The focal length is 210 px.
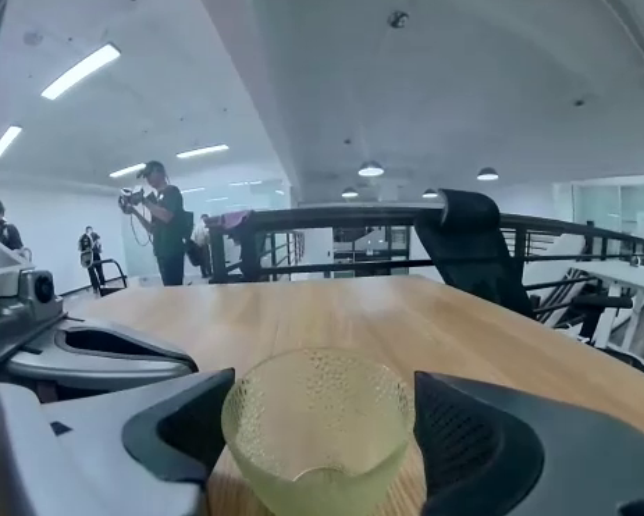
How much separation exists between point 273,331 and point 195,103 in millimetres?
4633

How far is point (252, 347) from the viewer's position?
0.982 ft

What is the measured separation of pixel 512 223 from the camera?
0.863m

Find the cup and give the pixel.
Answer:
[317, 440]

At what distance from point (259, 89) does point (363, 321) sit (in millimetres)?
2044

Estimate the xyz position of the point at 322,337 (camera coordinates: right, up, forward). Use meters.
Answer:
(0.000, -0.129, 0.327)

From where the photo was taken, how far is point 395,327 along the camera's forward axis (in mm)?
347

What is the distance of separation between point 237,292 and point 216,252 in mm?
354

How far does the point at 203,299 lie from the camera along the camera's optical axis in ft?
1.799

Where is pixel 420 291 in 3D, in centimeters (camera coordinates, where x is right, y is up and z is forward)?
(27.9, -9.2, 55.4)

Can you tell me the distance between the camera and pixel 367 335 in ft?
1.063

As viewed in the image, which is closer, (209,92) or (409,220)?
(409,220)

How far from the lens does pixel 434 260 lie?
2.195 ft

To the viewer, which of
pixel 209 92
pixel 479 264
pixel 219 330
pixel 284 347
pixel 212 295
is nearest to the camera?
pixel 284 347

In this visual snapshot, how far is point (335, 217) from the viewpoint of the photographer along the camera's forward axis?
849mm

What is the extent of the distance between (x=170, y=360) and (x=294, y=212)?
2.616 feet

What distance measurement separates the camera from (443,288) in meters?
0.570
